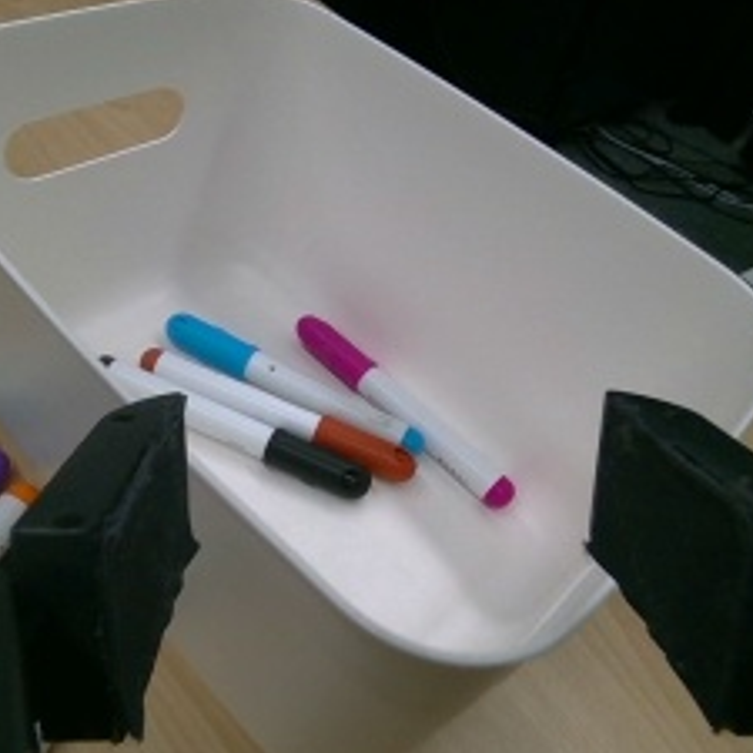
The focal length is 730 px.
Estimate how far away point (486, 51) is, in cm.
167.8
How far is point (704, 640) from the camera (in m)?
0.075
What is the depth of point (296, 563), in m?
0.140
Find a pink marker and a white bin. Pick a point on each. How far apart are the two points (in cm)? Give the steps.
Pink marker: pixel (343, 359), depth ≈ 35.4 cm
White bin: pixel (339, 199), depth ≈ 34.1 cm
Gap across the image ≈ 7.5 cm
Depth gap = 35.4 − 34.1 = 1.3 cm
Distance = √(gap across the image² + depth gap²) = √(7.5² + 1.3²) = 7.6 cm
